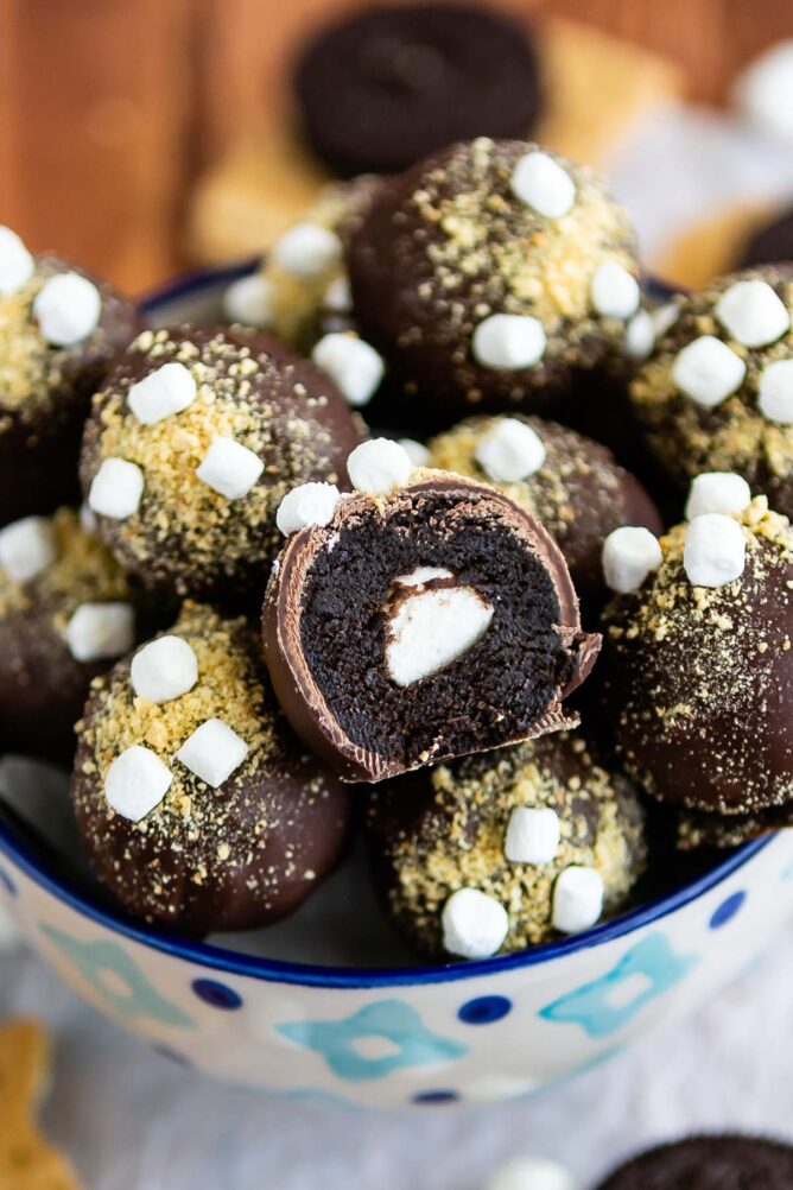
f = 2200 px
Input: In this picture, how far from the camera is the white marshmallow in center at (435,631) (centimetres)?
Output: approx. 24.6 cm
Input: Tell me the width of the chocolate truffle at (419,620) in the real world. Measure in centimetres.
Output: approx. 3.6 cm
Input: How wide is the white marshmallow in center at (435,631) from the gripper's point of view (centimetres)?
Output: approx. 0.9 cm
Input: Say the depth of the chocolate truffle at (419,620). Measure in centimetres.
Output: approx. 24.5 cm
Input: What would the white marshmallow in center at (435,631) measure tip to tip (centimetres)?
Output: approx. 1.3 cm
